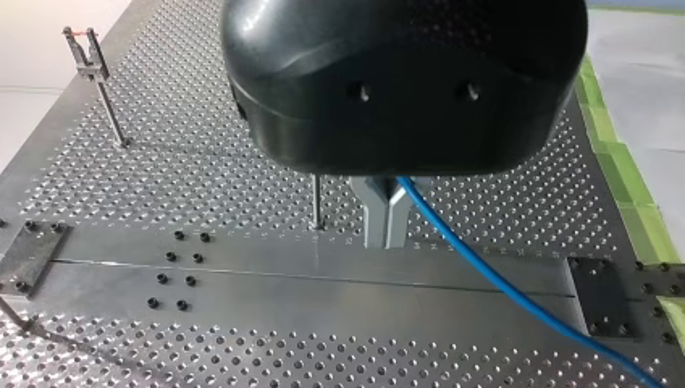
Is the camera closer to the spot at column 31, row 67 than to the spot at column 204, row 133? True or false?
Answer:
false
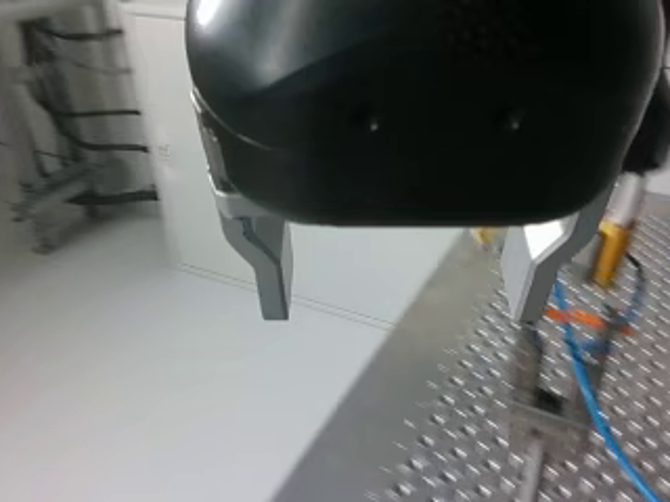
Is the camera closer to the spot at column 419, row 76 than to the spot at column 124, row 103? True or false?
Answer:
true
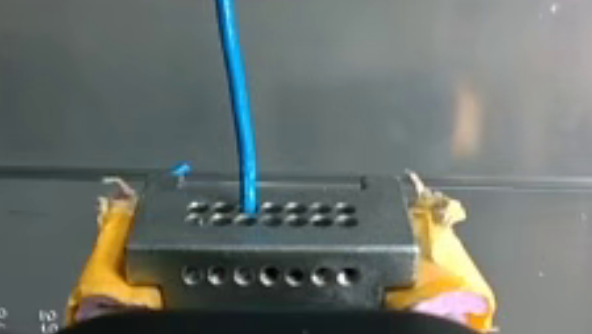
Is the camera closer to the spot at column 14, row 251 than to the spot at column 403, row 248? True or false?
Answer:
false
